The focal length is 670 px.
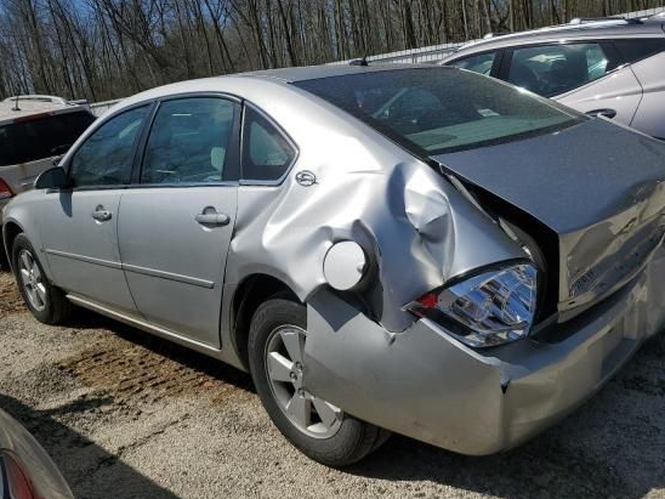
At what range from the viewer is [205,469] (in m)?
2.86

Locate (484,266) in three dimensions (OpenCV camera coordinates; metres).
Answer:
(0.48, 0.05, 2.12)

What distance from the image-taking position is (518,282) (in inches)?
84.4

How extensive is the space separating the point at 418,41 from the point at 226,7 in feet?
22.1

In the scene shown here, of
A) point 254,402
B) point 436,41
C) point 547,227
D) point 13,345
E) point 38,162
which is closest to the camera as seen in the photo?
point 547,227

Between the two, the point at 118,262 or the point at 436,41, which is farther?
the point at 436,41

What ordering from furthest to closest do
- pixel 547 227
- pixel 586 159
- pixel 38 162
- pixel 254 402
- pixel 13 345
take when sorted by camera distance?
pixel 38 162, pixel 13 345, pixel 254 402, pixel 586 159, pixel 547 227

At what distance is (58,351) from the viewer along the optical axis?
4.43 m

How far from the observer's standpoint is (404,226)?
2236 mm

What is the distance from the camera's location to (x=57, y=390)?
3.84 metres

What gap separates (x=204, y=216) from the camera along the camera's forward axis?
9.75ft

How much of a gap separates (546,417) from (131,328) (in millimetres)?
3238

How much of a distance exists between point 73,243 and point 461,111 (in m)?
2.46

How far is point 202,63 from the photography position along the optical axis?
24.1 meters

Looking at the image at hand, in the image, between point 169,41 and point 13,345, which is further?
point 169,41

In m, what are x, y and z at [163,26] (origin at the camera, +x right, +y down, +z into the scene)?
(-6.06, -8.00, 24.00)

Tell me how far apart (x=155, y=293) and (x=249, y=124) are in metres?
1.02

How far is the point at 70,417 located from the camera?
11.5 ft

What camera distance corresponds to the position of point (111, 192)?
3696 millimetres

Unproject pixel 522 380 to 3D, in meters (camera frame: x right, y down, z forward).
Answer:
(0.60, 0.41, 2.11)

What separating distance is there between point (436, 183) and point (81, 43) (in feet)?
93.5

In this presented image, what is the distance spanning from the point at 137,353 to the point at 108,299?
487 mm
